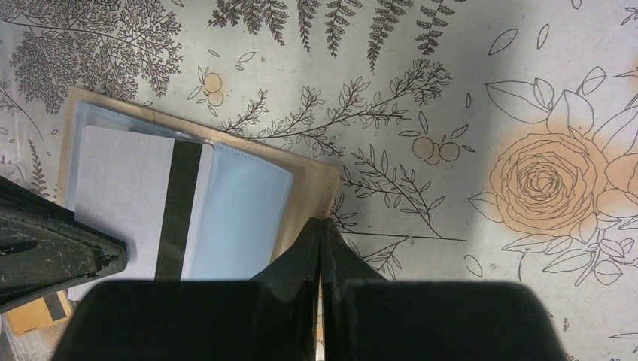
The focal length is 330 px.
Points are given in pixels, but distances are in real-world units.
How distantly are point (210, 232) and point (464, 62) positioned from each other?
0.14 m

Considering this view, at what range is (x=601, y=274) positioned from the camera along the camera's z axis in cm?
12.6

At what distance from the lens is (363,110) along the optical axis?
0.467ft

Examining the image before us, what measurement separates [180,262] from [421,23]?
0.529ft

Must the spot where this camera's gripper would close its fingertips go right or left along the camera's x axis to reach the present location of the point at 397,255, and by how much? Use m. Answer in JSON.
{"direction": "right", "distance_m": 0.035}

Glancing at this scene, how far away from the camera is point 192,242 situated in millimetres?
167

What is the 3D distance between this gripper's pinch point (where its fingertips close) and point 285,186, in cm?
2.4

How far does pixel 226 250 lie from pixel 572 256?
151 millimetres

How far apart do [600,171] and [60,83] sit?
27.0cm

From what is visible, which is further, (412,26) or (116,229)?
(116,229)

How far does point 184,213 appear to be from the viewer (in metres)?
0.16

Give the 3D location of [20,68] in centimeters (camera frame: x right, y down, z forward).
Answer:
(-18.0, -6.9, 19.3)

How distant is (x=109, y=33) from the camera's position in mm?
173

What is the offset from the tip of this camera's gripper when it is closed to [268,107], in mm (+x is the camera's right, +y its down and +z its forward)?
(-25, -55, 5)

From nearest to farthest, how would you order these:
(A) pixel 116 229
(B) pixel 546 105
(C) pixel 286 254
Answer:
(C) pixel 286 254 < (B) pixel 546 105 < (A) pixel 116 229

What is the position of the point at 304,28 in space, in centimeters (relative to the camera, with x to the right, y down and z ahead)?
(-0.8, -7.0, 14.4)

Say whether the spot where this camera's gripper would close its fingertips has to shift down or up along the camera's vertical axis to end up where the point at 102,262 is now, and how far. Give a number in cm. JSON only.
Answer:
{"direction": "down", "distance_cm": 2.0}

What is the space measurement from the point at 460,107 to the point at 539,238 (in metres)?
0.06

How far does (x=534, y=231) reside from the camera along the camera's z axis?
0.428 feet

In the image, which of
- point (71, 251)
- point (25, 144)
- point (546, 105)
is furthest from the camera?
point (25, 144)

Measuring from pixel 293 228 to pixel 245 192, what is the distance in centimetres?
2.8

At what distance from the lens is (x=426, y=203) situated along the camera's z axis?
14.0 centimetres

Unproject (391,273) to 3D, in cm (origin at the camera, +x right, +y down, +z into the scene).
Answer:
(3.2, 4.1, 14.8)

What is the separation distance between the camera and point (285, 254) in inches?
3.88

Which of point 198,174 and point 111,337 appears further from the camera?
point 198,174

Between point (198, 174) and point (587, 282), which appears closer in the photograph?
point (587, 282)

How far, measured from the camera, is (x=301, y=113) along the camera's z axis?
0.15 m
